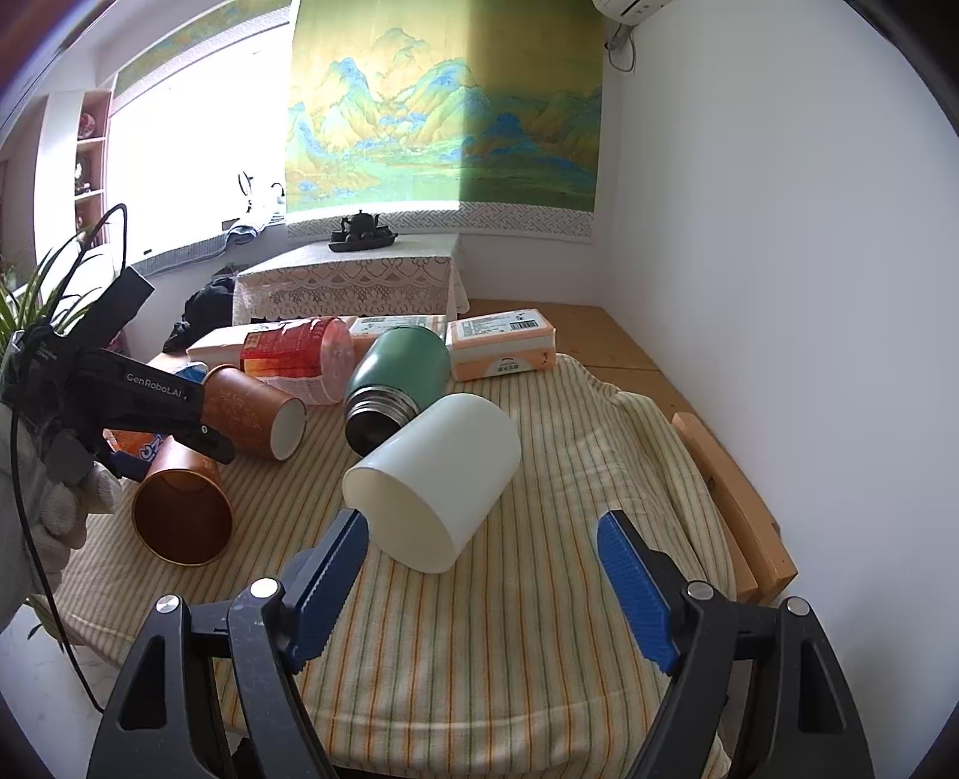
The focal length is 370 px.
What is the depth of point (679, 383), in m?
1.063
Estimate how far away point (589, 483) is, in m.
0.264
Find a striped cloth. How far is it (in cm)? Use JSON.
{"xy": [504, 664], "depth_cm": 15.7}
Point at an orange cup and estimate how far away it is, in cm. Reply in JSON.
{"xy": [181, 507], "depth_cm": 21.5}
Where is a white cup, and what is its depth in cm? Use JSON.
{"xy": [424, 491], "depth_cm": 16.8}
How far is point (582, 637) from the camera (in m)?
0.166
